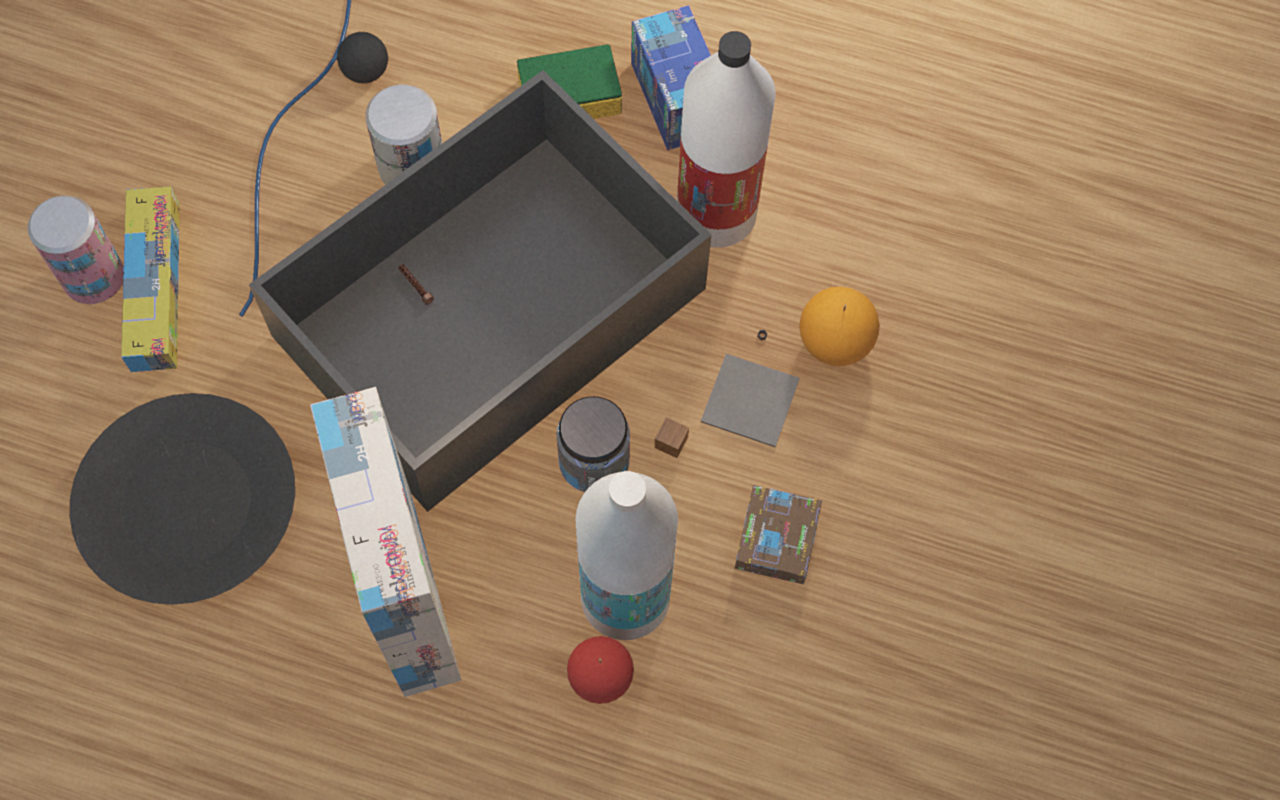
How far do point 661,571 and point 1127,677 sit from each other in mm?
495

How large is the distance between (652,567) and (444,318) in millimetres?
456

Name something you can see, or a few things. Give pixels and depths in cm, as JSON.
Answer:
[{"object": "block", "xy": [671, 437], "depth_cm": 169.7}, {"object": "box", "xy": [150, 280], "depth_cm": 174.5}]

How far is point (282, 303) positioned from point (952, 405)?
2.285ft

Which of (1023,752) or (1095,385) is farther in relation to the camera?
(1095,385)

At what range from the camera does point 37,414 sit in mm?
1726

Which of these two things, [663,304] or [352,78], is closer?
[663,304]

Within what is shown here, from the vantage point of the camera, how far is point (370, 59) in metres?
1.843

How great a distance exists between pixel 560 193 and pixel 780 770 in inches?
26.04

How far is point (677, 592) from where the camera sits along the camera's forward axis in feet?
5.449

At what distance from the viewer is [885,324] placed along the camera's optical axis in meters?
1.779

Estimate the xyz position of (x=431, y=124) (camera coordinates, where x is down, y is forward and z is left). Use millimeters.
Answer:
(-286, 1743, 216)

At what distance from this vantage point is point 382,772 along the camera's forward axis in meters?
1.588

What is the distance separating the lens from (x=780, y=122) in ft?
6.152

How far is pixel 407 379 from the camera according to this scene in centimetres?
174.4

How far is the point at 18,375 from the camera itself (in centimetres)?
174.3

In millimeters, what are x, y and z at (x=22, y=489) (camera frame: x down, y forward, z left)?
(90, 1694, 622)

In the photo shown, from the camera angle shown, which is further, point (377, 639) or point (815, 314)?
point (815, 314)
